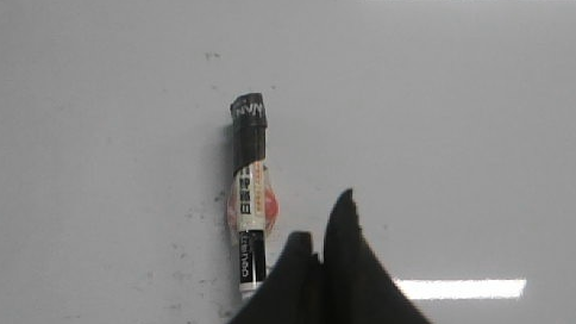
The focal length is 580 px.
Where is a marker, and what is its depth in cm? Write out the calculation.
Pixel: (251, 206)
Edges: (230, 195), (274, 195)
Span in pixels = 274 - 230 = 44 px
Physical span ≈ 2.6 cm
Distance from the camera = focal length × physical span / span in pixels = 580 × 2.6 / 44 = 34.3 cm
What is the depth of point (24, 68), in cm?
37.1
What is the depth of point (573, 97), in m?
0.386
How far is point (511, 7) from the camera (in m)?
0.402
